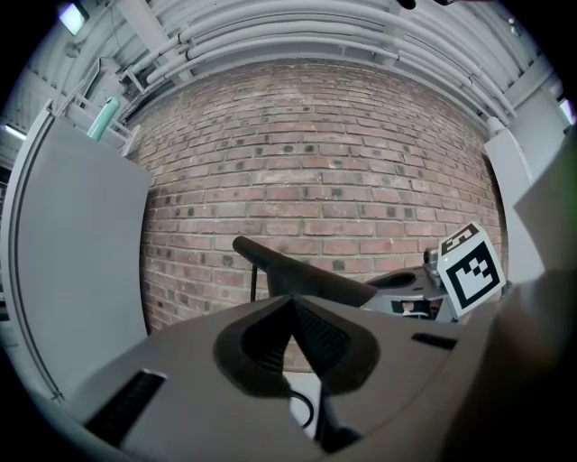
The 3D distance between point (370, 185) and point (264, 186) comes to 0.371 meters.
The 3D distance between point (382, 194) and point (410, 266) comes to 0.277 meters.
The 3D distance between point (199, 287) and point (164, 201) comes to 0.419 meters.
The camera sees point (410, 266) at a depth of 0.380 meters.
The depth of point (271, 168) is 0.457 meters.
